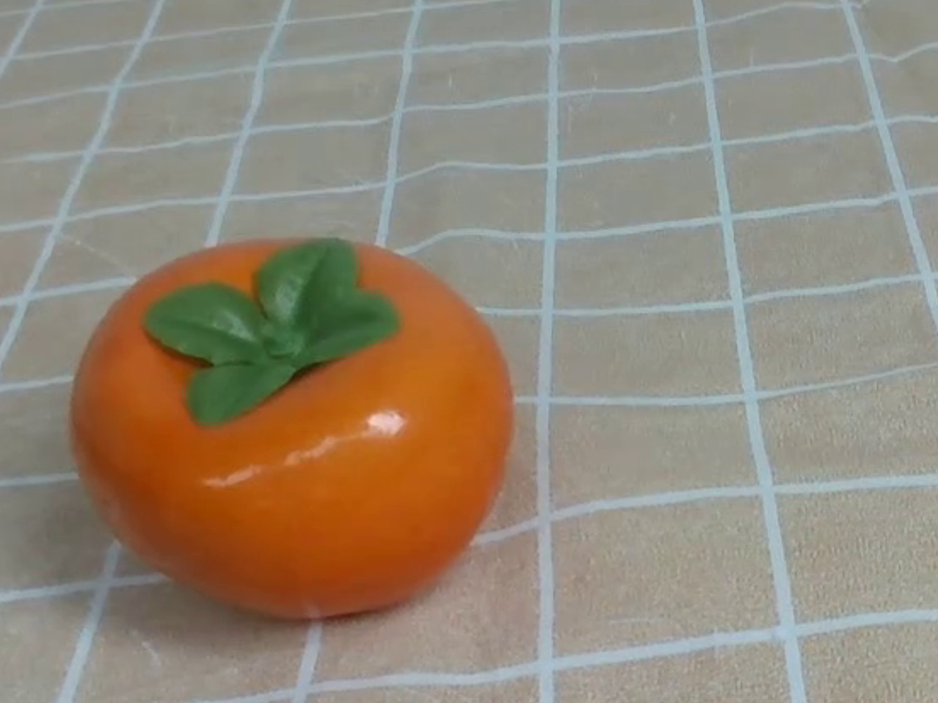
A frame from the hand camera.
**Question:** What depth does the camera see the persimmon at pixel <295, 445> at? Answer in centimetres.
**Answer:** Roughly 28.1 cm from the viewpoint.

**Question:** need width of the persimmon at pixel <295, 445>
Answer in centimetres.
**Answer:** My estimate is 8.3 cm.

